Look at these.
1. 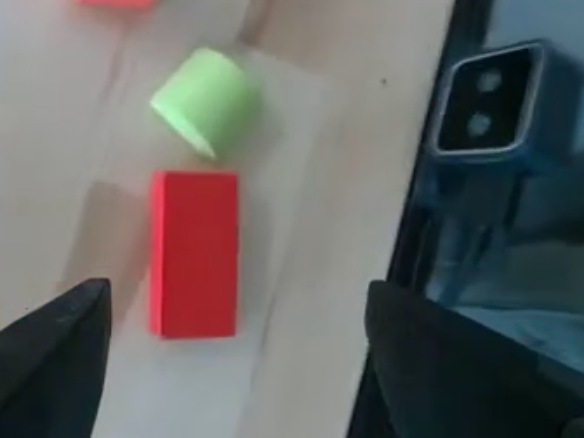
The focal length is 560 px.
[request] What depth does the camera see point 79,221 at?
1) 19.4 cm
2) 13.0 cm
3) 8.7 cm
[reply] 1
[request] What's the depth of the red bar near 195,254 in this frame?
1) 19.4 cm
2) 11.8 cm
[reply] 1
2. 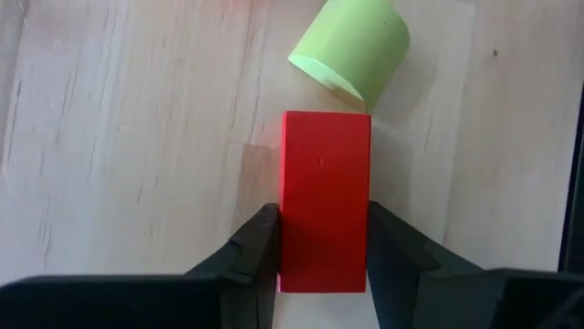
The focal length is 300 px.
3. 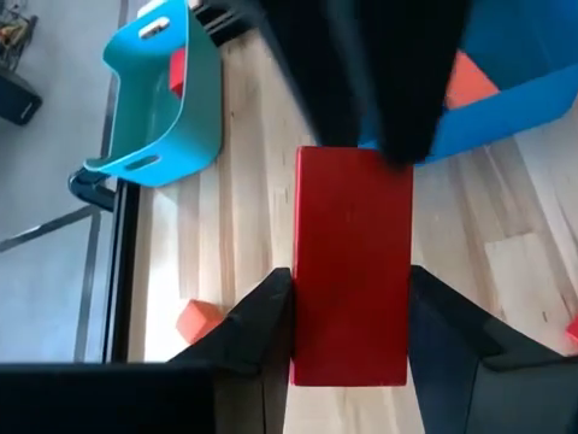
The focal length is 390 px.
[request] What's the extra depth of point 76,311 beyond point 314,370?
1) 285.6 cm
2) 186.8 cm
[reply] 2
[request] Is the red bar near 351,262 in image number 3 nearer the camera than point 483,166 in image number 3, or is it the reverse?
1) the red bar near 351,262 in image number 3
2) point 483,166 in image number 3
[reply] 1
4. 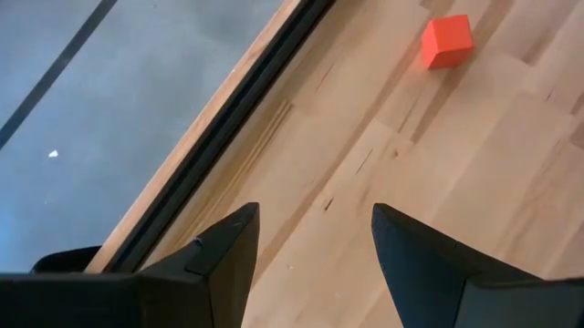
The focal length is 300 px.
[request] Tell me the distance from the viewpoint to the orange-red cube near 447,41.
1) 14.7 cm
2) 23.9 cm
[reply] 2
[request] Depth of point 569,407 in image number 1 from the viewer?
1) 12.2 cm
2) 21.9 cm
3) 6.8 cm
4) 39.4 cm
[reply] 3
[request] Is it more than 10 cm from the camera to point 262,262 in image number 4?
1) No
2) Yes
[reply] 2
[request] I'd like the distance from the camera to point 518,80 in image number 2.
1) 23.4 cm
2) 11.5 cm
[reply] 2
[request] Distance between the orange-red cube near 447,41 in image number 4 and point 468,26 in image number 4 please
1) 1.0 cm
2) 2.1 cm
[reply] 2
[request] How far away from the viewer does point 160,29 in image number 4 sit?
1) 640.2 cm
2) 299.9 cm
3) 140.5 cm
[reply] 3
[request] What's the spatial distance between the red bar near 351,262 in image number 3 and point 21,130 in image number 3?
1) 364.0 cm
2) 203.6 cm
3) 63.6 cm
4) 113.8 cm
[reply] 1
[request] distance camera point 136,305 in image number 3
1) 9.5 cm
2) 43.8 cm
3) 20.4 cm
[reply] 2
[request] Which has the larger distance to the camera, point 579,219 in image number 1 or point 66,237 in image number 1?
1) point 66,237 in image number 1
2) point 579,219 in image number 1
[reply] 2
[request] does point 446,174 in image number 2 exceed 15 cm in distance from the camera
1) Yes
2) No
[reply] 2
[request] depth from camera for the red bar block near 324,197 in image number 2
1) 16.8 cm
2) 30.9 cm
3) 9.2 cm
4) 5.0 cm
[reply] 3
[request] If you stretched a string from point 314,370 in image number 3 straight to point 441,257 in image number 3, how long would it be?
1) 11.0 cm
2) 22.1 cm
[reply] 2
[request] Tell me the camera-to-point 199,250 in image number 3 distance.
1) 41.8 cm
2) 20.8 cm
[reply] 1
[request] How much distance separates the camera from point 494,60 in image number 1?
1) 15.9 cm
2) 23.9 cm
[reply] 2
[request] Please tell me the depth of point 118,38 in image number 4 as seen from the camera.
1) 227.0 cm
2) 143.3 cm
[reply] 2
